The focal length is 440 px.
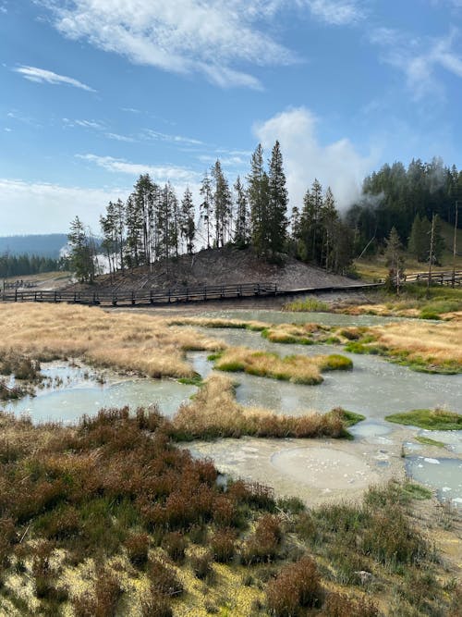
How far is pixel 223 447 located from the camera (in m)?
13.5

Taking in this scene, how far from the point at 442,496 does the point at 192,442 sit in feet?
23.1

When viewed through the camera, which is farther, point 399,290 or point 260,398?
point 399,290

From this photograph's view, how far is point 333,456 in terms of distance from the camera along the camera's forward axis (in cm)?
1299

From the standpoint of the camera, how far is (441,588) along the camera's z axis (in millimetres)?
6977

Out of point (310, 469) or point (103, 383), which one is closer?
point (310, 469)

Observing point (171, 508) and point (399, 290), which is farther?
point (399, 290)

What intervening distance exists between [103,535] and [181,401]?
1026 centimetres

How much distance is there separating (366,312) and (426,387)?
3663 cm

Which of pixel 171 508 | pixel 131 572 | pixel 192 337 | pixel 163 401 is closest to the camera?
pixel 131 572

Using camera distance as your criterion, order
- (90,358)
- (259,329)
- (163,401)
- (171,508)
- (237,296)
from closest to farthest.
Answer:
1. (171,508)
2. (163,401)
3. (90,358)
4. (259,329)
5. (237,296)

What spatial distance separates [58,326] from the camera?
3712cm

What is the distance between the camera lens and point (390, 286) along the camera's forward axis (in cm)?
6944

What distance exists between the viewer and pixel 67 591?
6598 millimetres

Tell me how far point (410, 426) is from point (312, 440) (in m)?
4.18

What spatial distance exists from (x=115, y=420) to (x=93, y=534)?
679 cm

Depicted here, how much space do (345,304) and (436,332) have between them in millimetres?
25941

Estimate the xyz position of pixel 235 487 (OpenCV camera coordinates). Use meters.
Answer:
(0.09, 4.04, 9.97)

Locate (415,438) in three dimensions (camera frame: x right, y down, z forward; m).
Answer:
(6.18, 4.34, 14.77)

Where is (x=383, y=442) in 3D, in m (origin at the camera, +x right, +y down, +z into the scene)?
(4.97, 4.35, 14.30)

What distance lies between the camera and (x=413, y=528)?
881 centimetres

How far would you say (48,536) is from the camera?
26.2ft

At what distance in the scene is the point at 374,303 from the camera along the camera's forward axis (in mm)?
66062
